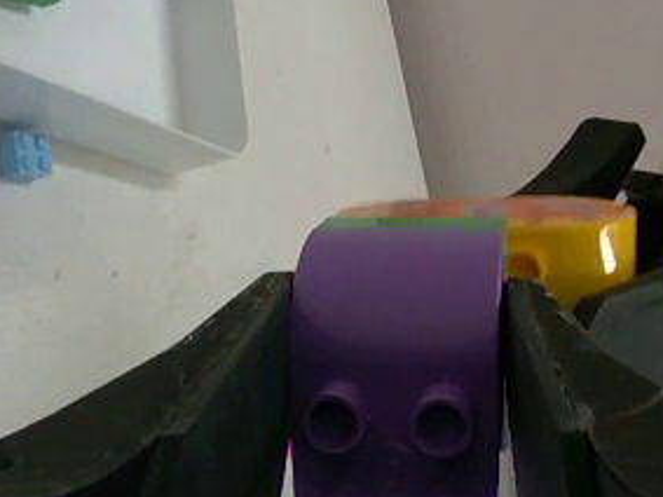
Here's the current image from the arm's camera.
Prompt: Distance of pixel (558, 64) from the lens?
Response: Around 29.5 in.

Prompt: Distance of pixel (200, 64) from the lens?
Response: Around 17.8 in.

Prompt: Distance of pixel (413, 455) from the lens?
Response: Around 5.4 in.

